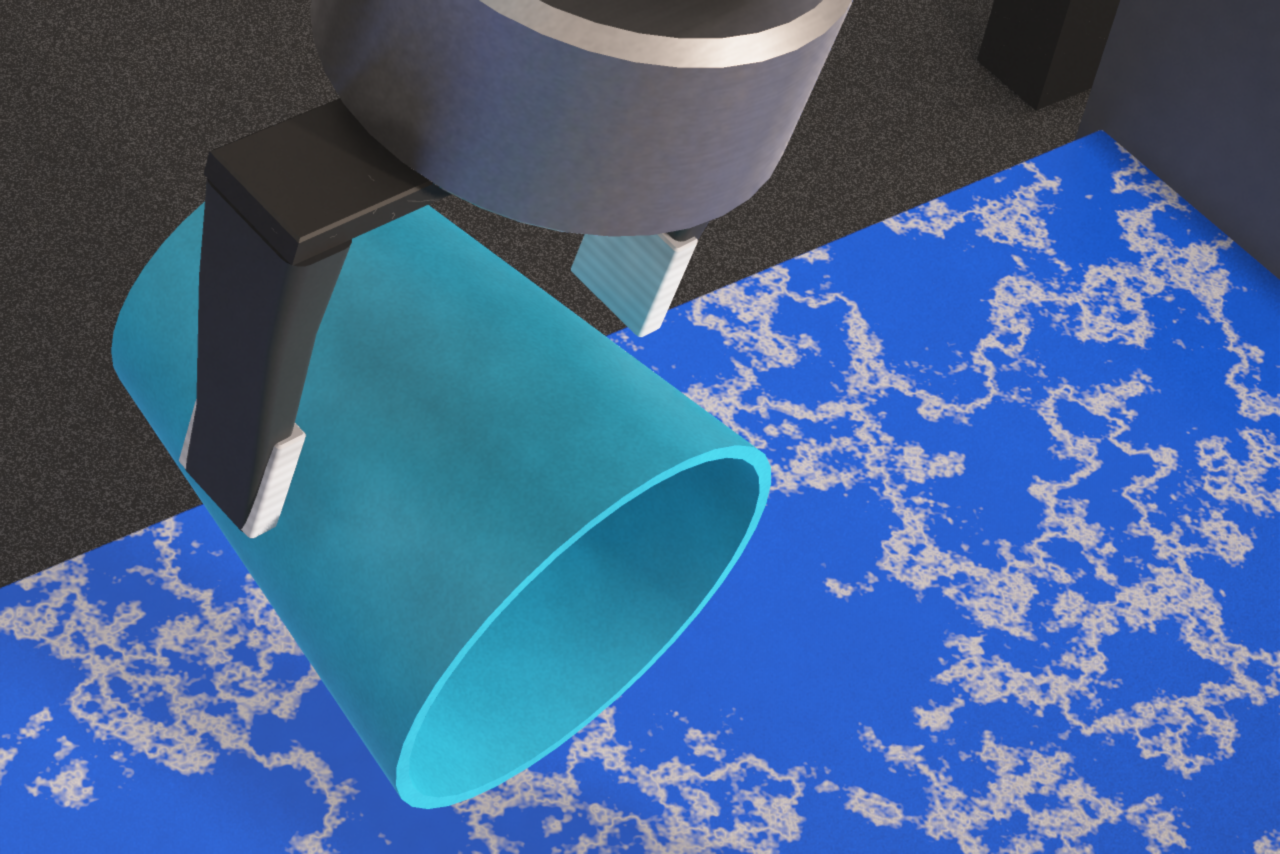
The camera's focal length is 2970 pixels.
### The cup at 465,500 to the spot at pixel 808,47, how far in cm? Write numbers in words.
eleven centimetres

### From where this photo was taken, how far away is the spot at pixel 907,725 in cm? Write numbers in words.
one hundred one centimetres

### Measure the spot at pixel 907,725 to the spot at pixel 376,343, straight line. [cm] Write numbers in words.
fifty-two centimetres

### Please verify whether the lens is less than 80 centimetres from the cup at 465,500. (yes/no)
yes

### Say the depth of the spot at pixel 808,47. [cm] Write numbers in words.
forty-six centimetres

